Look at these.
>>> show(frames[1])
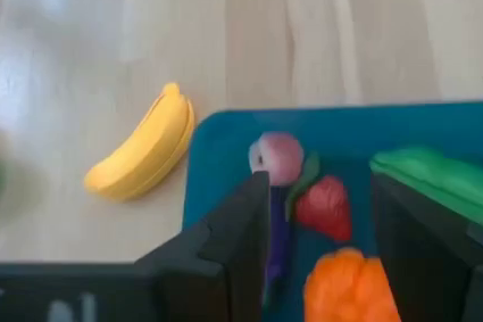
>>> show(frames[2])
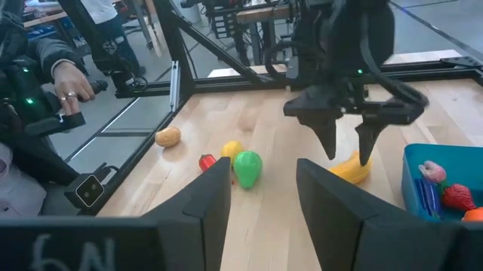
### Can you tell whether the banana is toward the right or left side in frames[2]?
right

